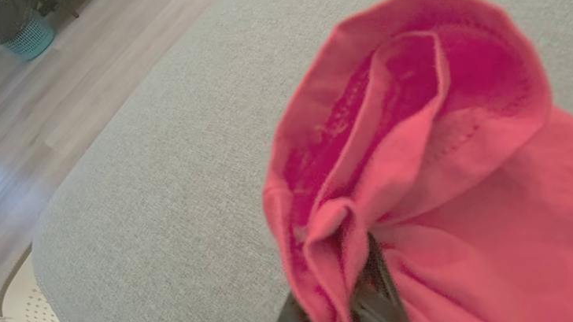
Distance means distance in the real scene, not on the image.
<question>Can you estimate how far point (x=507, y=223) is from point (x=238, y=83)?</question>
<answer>Looks like 27.8 centimetres.</answer>
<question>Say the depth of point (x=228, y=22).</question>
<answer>Depth: 45.8 centimetres.</answer>
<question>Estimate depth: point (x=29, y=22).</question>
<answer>187.4 centimetres.</answer>
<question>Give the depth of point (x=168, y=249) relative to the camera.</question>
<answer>30.0 centimetres from the camera.</answer>
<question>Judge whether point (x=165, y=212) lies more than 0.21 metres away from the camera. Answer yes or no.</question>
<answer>Yes</answer>
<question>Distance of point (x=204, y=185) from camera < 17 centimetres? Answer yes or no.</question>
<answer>No</answer>
